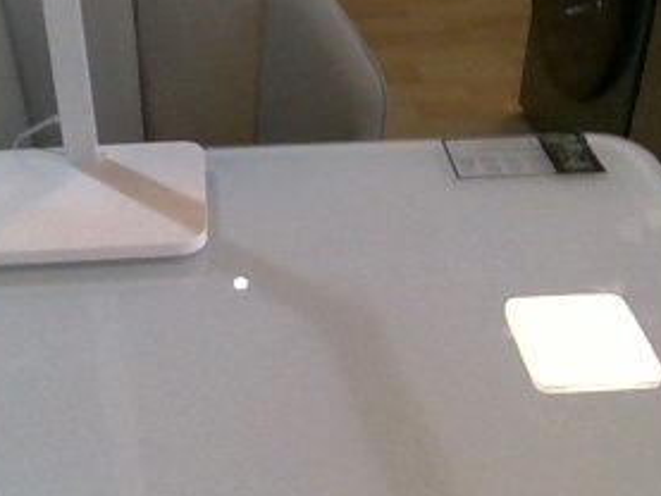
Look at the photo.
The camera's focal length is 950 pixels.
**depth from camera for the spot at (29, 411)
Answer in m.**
0.597 m

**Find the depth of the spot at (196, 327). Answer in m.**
0.681 m

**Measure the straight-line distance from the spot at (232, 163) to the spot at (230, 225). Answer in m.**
0.100 m

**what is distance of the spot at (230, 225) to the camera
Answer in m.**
0.792 m

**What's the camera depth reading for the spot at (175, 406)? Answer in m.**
0.612 m

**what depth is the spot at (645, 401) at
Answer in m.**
0.640 m

